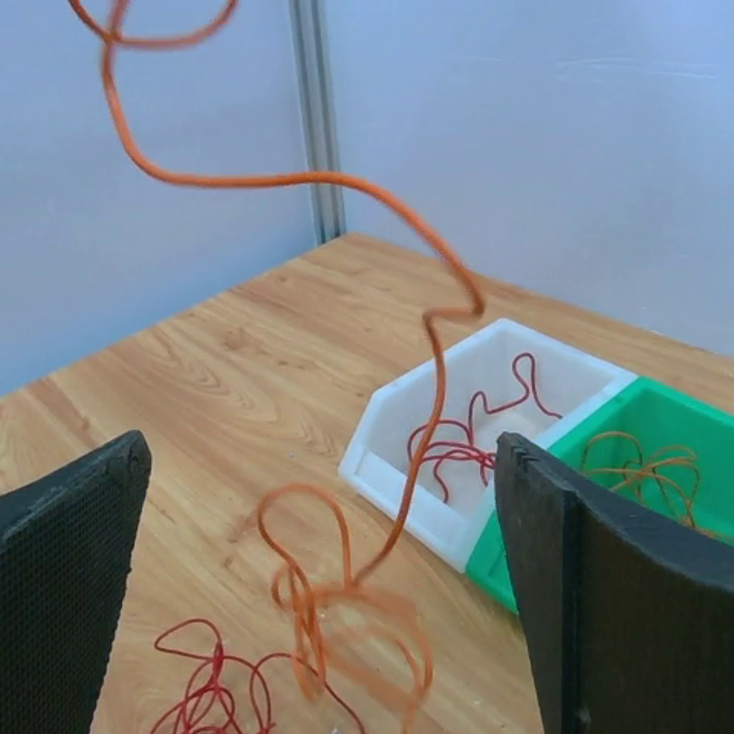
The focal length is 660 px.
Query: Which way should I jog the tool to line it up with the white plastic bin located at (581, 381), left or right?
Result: Right
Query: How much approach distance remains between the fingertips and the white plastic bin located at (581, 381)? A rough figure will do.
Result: About 22 cm
